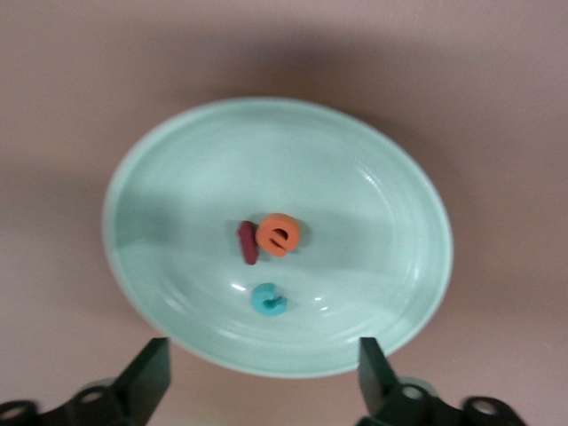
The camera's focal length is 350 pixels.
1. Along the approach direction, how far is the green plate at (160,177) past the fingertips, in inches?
Around 1.3 inches forward.
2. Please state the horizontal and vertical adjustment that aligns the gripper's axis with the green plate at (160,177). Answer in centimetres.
The gripper should go 6.0 centimetres to the left and 8.1 centimetres up.
